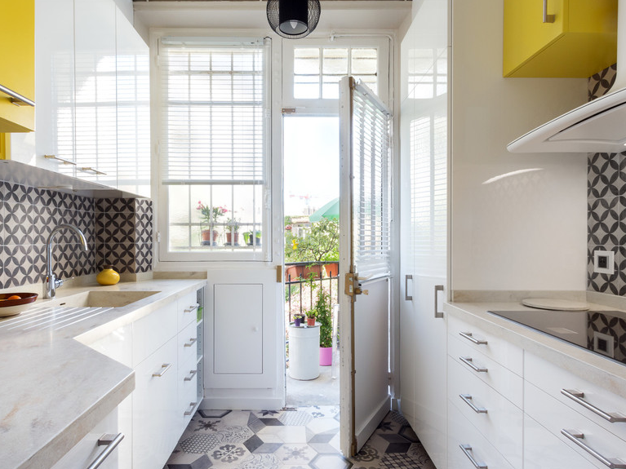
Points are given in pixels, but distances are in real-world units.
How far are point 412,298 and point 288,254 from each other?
214 centimetres

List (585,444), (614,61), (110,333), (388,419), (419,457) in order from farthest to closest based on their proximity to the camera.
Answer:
1. (388,419)
2. (419,457)
3. (614,61)
4. (110,333)
5. (585,444)

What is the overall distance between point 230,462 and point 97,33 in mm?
2253

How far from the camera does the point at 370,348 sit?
2.25 m

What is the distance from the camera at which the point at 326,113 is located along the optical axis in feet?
9.02

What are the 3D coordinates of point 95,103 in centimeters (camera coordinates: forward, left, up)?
(170, 102, 61)

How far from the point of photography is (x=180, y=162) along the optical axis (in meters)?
2.67

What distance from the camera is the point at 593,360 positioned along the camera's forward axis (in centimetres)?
93

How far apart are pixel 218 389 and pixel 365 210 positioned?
1.61 meters

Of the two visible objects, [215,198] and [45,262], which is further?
[215,198]

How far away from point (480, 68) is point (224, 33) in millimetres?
1810

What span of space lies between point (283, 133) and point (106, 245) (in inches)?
57.6

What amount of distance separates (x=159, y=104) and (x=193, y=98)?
9.6 inches

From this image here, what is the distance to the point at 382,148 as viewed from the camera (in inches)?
99.2

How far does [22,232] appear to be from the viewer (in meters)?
1.72

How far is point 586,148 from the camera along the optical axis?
5.25 ft

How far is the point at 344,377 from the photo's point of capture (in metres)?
2.01

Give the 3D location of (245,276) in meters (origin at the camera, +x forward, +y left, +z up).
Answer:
(2.62, 0.49, -0.30)

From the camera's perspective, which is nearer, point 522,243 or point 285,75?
point 522,243

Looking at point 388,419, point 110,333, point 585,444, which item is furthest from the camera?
point 388,419

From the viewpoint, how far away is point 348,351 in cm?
202

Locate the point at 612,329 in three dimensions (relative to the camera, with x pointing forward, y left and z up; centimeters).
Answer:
(123, -93, -30)
